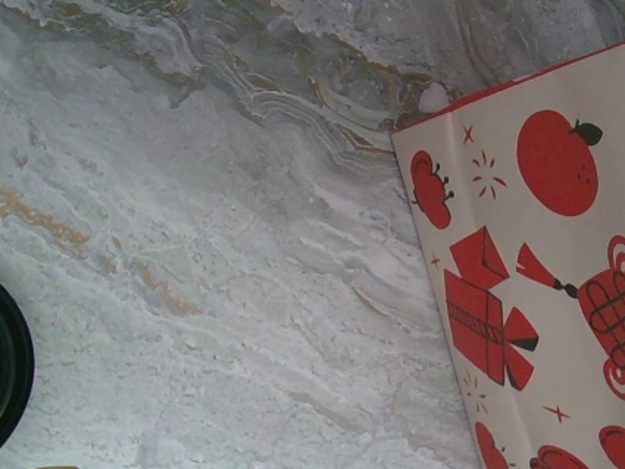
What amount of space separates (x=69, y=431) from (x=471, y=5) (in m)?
0.288

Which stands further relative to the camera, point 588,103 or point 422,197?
point 422,197

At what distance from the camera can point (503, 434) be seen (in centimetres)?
27.1

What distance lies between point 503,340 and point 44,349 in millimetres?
192

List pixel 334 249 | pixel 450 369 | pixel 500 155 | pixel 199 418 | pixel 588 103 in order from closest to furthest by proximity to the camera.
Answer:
pixel 588 103, pixel 500 155, pixel 199 418, pixel 334 249, pixel 450 369

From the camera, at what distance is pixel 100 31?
0.249 metres

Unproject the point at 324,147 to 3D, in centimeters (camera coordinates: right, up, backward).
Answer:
(0.6, 4.1, -28.3)

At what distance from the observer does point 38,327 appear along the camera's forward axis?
236 millimetres

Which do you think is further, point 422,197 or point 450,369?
point 450,369

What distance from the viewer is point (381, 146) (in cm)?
29.4

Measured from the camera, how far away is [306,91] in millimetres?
281

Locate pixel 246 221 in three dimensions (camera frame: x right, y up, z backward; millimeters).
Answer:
(-30, 6, -268)

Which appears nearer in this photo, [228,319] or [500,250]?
[500,250]

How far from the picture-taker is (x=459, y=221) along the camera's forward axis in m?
0.260

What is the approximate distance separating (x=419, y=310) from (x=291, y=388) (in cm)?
7.9

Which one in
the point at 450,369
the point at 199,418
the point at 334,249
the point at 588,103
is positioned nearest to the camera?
the point at 588,103

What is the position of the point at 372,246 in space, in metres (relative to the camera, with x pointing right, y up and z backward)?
(0.031, -0.006, -0.291)

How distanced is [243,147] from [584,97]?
0.483 feet

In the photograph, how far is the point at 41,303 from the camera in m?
0.236

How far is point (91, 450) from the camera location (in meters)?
0.240

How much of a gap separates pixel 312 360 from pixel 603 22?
0.277 metres

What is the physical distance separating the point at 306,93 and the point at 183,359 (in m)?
0.135

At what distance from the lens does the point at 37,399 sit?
0.234m
